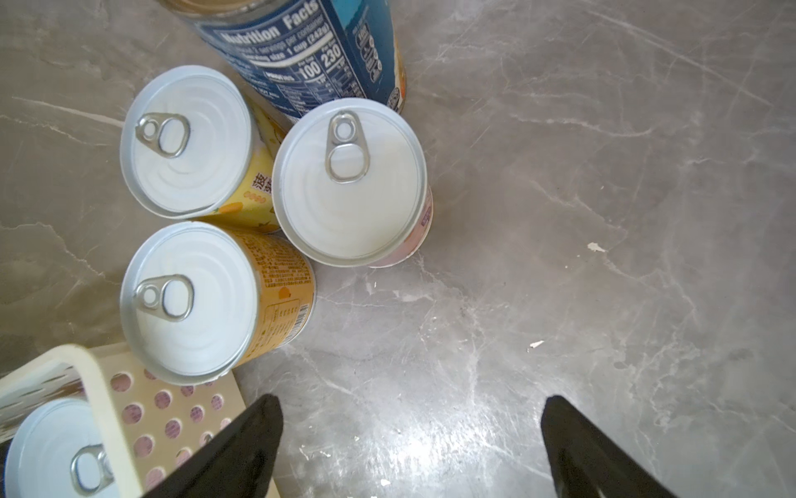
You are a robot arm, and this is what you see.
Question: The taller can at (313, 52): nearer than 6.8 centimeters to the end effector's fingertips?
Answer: no

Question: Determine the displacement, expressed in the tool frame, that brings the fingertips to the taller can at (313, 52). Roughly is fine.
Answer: left 4 centimeters, then up 10 centimeters, then forward 7 centimeters

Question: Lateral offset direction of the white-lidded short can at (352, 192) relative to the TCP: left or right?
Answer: left

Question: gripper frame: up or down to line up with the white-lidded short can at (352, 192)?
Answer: up

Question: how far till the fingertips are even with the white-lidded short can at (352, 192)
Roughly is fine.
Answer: ~7 centimeters

